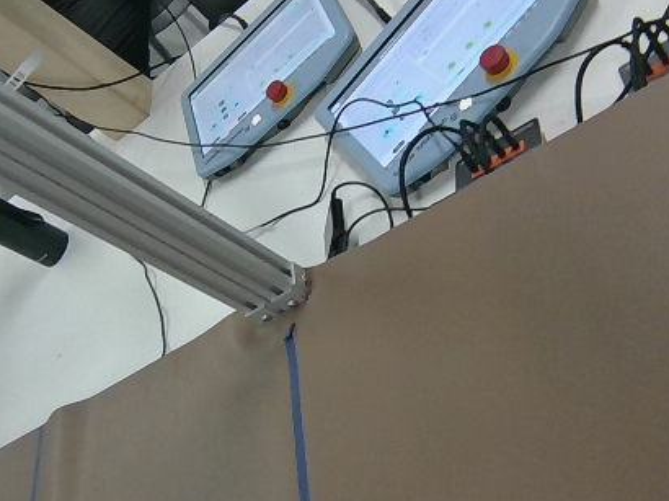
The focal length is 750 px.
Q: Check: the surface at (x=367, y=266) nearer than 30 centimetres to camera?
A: no
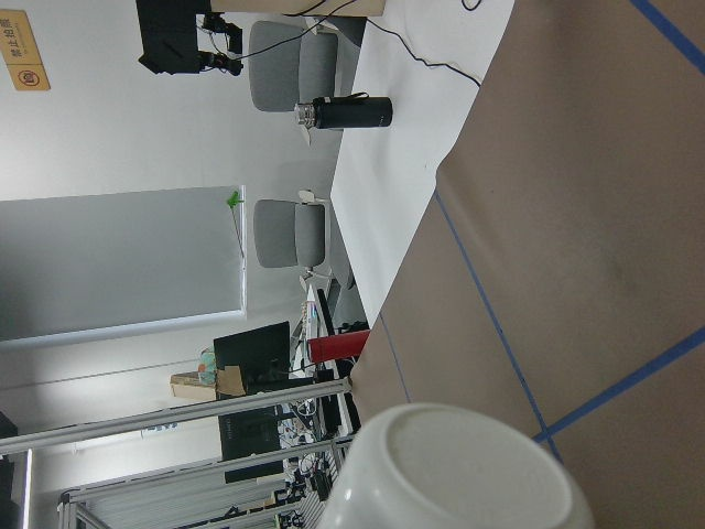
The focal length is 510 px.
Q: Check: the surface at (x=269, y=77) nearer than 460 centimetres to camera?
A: yes
